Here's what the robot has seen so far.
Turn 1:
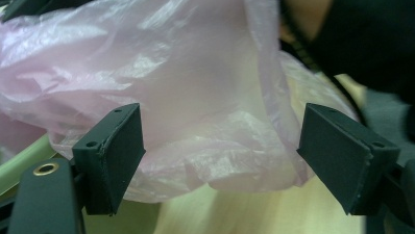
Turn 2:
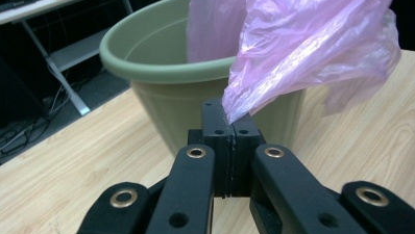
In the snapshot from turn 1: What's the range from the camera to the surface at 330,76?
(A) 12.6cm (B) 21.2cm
(B) 21.2cm
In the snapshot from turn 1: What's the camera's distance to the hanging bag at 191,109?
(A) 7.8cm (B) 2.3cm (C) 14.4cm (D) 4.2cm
(C) 14.4cm
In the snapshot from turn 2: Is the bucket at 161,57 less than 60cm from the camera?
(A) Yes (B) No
(A) Yes
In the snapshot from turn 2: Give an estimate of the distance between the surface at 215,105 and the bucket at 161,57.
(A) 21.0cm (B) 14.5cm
(A) 21.0cm
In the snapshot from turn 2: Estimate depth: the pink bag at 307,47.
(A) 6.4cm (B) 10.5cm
(B) 10.5cm
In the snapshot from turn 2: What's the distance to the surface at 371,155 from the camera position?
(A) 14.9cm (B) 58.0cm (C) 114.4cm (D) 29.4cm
(D) 29.4cm
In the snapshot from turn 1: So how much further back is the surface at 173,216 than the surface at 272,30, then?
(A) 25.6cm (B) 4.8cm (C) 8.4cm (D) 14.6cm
(D) 14.6cm
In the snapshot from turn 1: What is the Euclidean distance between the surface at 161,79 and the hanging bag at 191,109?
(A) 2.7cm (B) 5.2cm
(A) 2.7cm
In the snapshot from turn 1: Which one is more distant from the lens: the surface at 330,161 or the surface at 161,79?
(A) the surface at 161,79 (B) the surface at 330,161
(A) the surface at 161,79
